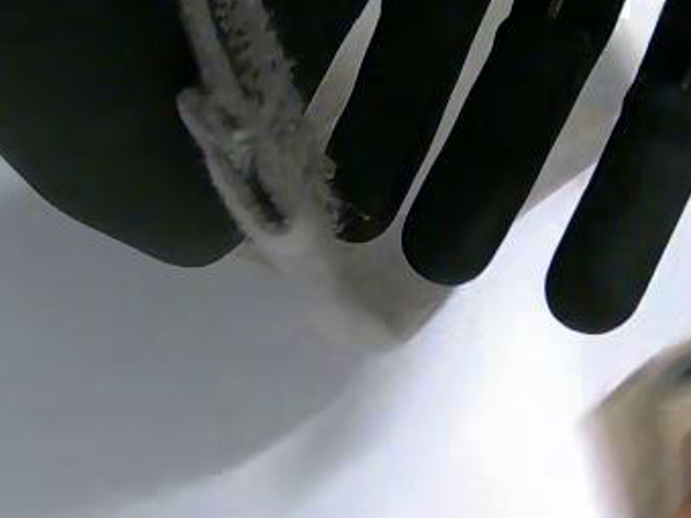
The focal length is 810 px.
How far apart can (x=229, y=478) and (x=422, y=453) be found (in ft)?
0.21

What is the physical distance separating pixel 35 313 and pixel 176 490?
5.0 centimetres

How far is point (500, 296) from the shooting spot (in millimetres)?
277

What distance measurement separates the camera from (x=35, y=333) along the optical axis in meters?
0.17

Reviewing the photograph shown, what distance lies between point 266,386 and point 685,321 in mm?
227

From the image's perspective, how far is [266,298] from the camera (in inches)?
8.46

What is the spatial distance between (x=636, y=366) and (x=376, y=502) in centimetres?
14.9

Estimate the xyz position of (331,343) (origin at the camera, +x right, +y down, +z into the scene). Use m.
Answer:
(-0.004, 0.024, 0.222)

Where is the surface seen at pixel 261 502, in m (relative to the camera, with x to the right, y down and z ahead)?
(-0.020, 0.058, 0.190)

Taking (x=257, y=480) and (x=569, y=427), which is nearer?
(x=257, y=480)

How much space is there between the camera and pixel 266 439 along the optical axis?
197 millimetres

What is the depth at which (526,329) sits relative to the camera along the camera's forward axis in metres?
0.28

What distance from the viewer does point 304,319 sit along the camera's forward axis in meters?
0.22

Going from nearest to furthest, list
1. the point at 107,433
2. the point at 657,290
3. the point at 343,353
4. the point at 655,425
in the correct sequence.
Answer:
the point at 107,433 < the point at 343,353 < the point at 655,425 < the point at 657,290

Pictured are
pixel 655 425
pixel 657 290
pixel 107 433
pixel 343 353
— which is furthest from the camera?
pixel 657 290

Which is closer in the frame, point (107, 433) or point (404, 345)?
point (107, 433)

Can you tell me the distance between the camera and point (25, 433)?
0.16 metres

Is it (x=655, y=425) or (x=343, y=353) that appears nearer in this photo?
(x=343, y=353)

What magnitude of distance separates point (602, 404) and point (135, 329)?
17.5 centimetres

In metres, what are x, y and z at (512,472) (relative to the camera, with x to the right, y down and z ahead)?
(0.052, 0.066, 0.246)

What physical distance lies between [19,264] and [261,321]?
0.205 ft

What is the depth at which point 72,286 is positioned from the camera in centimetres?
18.3

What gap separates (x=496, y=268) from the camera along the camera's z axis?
28.3 centimetres
